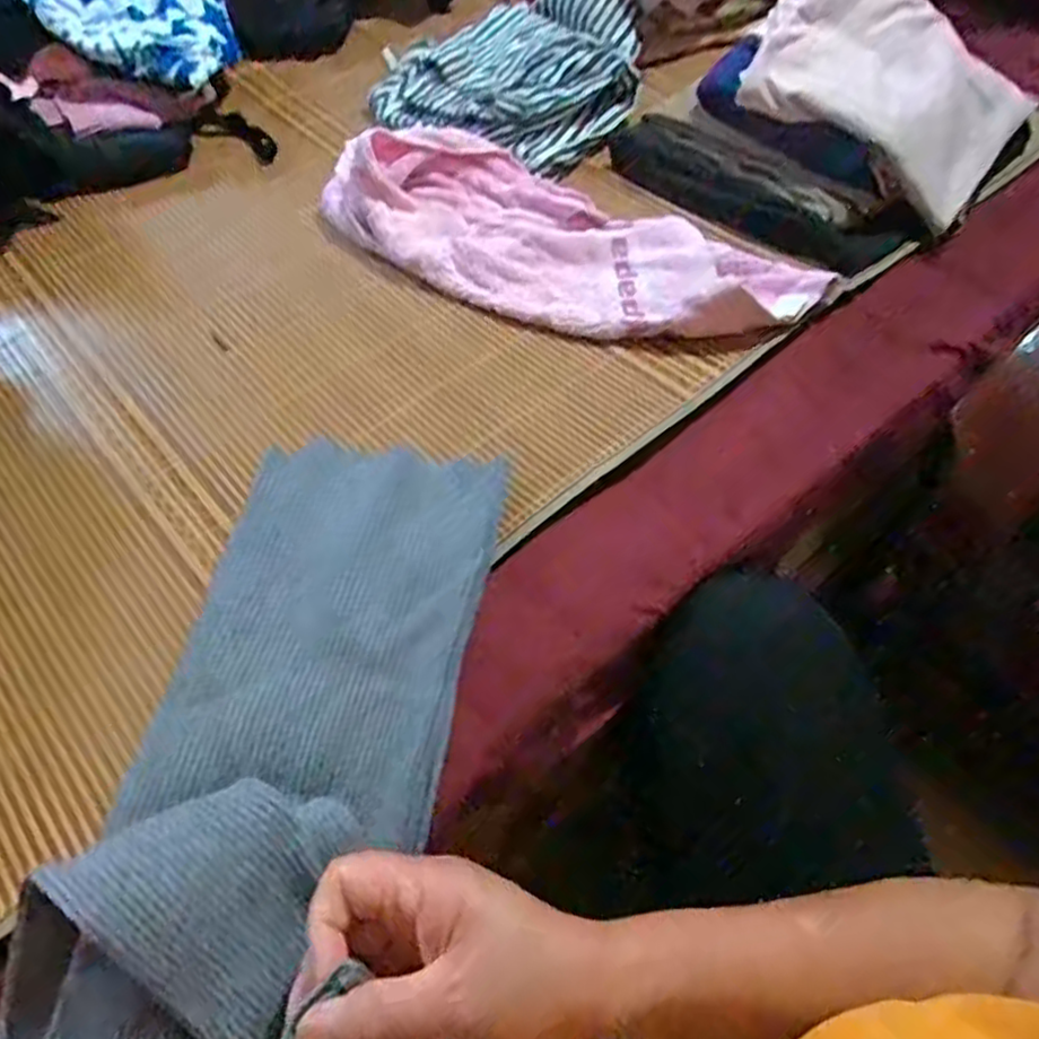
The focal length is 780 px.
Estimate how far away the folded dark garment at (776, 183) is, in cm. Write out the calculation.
Edge pixels: (631, 122), (885, 257)
Actual span ≈ 26.4 cm
Span in pixels = √((885 − 631)² + (257 − 122)²) = 288 px
Distance = focal length × actual span / span in pixels = 780 × 26.4 / 288 = 71.5 cm
